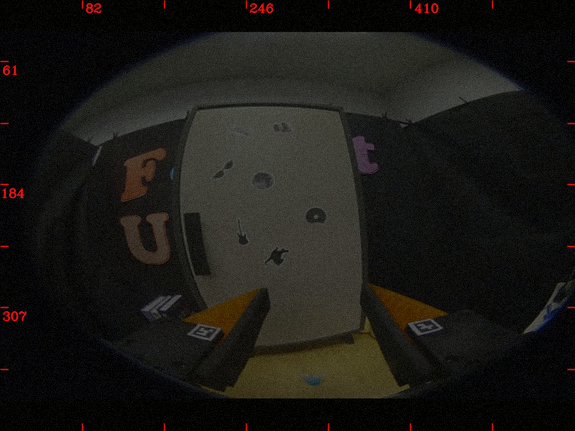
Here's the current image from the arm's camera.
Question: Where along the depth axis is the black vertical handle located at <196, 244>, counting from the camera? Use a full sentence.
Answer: Along the camera's viewing axis, the black vertical handle located at <196, 244> is 30.8cm out.

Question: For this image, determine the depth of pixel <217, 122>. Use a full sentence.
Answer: Pixel <217, 122> is at a depth of 36.6cm.

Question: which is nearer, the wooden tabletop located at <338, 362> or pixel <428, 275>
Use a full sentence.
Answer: For the wooden tabletop located at <338, 362> versus pixel <428, 275>, closer to the camera is the wooden tabletop located at <338, 362>.

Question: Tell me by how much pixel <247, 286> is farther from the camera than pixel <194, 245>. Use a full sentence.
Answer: Compared with pixel <194, 245>, pixel <247, 286> is farther from the lens by 5.5cm.

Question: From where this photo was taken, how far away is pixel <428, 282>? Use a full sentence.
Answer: From the viewpoint of this photo, pixel <428, 282> is 91.7cm away.

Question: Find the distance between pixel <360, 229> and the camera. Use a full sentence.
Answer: The distance between the lens and pixel <360, 229> is 40.5cm.

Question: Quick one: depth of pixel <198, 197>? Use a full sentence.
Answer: Pixel <198, 197> has a depth from the camera of 34.1cm.

